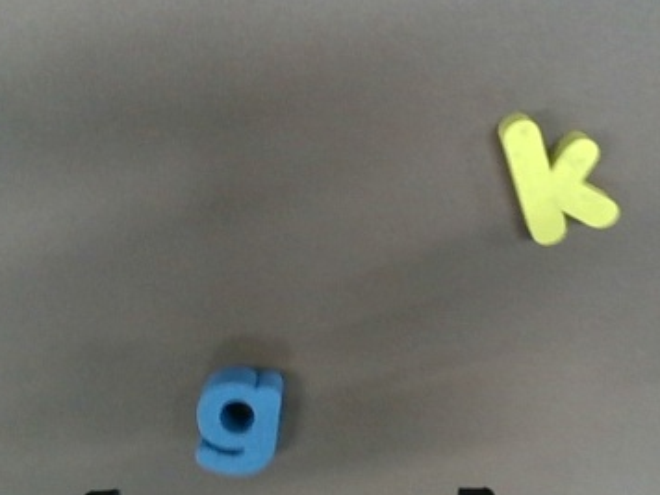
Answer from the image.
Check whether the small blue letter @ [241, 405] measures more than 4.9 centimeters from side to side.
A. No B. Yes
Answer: A.
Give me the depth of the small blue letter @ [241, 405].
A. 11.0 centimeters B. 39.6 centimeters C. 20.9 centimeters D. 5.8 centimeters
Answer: C.
